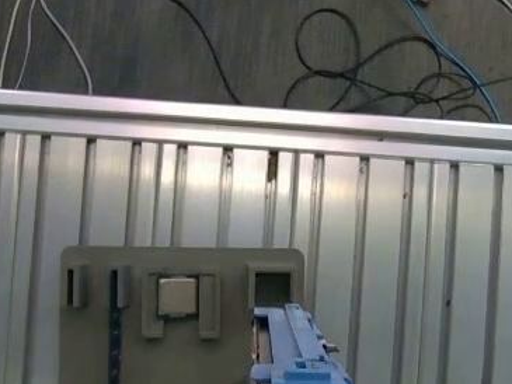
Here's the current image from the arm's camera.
How wide does the hand have to open to take the small square chip? Give it in inches.
1.3 in.

What depth would a depth sensor at the camera report for the small square chip? Give it in inches.
18.3 in.

